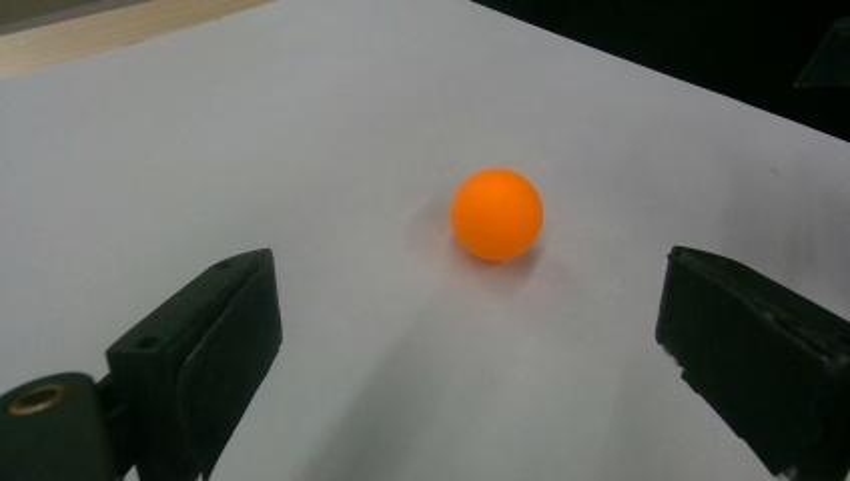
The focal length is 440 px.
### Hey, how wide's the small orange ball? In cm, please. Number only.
3.8

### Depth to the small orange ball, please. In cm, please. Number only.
17.4

